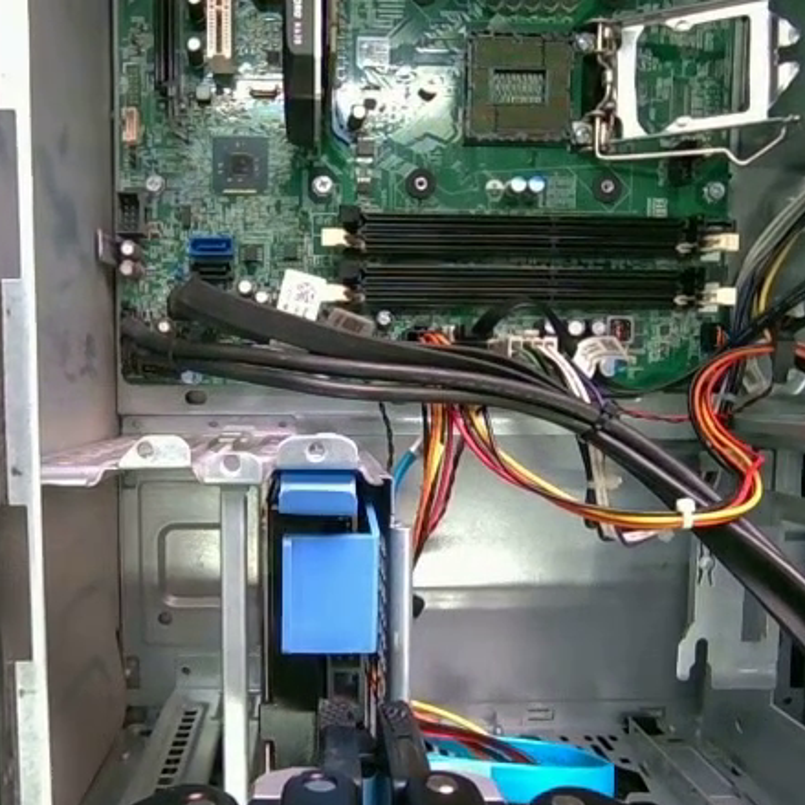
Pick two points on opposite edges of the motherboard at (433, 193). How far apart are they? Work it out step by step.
True span: about 24.1 cm
Edges: (118, 193), (727, 193)
Span in the image = 727 - 118 = 609 px
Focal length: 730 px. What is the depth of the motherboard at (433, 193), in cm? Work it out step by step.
Distance = focal length * true span / span in the image = 730 * 24.1 / 609 = 28.9 cm
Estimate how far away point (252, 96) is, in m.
0.282
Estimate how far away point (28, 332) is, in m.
0.141
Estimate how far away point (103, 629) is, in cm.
27.7
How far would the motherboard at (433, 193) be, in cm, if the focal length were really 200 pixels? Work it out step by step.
Distance = focal length * true span / span in the image = 200 * 24.1 / 609 = 7.9 cm
